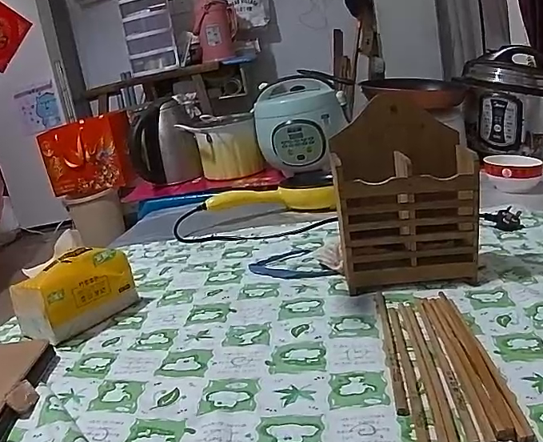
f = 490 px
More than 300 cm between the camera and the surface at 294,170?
no
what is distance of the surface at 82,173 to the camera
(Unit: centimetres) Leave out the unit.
211.8
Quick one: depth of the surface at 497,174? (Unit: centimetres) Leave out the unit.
86.6
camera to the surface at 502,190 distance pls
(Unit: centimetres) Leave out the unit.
87.3
